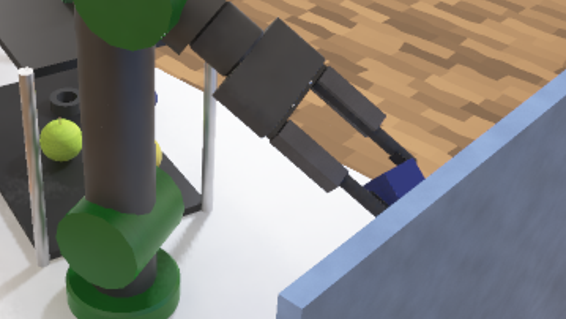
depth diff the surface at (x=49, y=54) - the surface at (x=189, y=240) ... -189 mm
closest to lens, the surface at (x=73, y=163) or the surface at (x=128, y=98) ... the surface at (x=128, y=98)
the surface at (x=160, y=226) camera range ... 1116 mm
